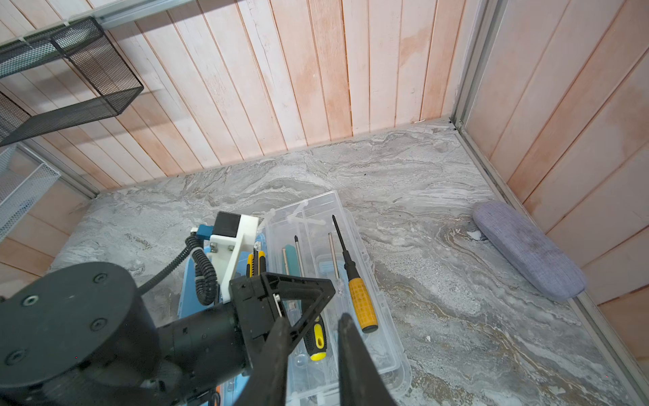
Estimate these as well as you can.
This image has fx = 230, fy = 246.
(1) Does the grey-lilac oblong case at (526, 253) lie on the left-hand or right-hand side of the gripper?
1: left 2: right
Solution: 2
(2) What's the distance to the grey-lilac oblong case at (526, 253) from the camera position?
1: 0.338 m 2: 0.169 m
Solution: 1
